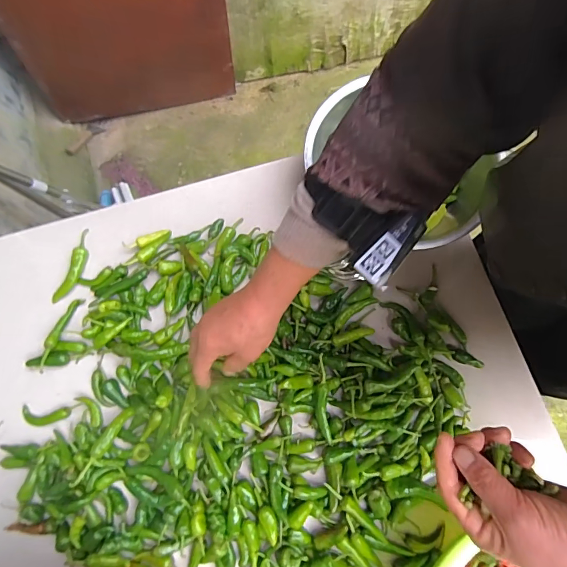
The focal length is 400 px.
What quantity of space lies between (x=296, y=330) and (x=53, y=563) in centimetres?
45.0

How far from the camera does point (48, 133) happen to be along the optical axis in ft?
4.516

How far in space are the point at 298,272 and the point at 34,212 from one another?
1.067m

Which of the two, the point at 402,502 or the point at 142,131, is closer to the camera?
the point at 402,502

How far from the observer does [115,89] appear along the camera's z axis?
4.683 ft

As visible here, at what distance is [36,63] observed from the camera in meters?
1.264

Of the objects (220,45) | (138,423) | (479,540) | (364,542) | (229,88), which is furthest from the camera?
(229,88)

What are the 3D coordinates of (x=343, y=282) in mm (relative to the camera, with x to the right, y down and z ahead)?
(89, -2, 596)

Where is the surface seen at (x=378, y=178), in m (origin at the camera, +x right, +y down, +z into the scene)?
(0.073, -0.081, 0.307)

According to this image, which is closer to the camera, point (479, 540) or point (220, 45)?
point (479, 540)

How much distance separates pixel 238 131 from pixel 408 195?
1.271 m

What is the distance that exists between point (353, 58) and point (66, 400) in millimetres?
1495

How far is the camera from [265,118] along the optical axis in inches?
58.57

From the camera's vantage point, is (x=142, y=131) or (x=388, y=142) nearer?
(x=388, y=142)

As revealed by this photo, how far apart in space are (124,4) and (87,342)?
1.084 meters

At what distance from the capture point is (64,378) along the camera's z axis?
0.583m

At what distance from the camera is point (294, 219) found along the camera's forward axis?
1.149 feet

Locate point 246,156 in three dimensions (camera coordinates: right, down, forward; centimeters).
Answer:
(-13.5, -45.9, 143.9)

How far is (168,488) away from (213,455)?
69mm

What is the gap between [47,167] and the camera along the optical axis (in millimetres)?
1311

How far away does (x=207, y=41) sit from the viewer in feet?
4.369

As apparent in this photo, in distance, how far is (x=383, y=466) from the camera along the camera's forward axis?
516mm

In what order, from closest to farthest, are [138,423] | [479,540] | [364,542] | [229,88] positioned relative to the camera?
[479,540]
[364,542]
[138,423]
[229,88]
